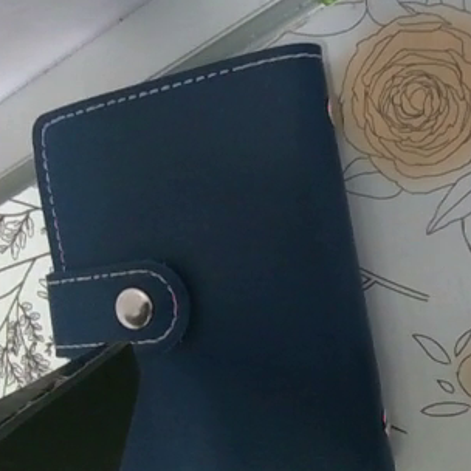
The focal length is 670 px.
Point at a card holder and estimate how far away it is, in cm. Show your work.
Pixel: (189, 174)
Opposite edges: (52, 320), (359, 266)
Size in pixels = sqrt((359 - 52)^2 + (320 - 266)^2) = 312 px
Real size: about 7.7 cm
Depth = focal length * real size / size in pixels = 670 * 7.7 / 312 = 16.5 cm
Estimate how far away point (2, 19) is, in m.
0.170
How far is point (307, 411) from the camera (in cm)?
15.2
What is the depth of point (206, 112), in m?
0.154
